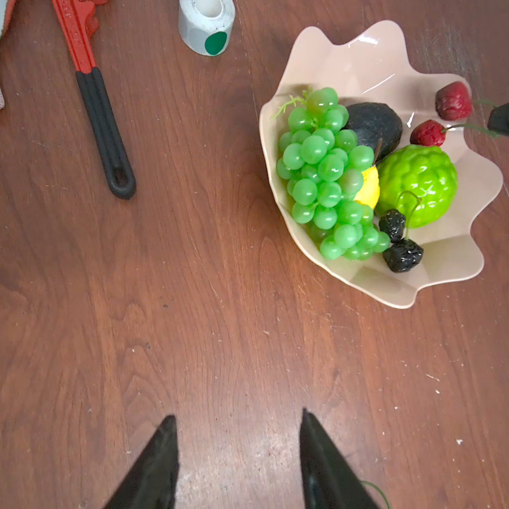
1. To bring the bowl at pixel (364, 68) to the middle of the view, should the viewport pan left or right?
right
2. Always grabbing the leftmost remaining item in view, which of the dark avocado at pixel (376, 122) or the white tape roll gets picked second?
the dark avocado
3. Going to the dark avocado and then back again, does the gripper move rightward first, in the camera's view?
yes
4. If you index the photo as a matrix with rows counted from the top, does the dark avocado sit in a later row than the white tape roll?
yes
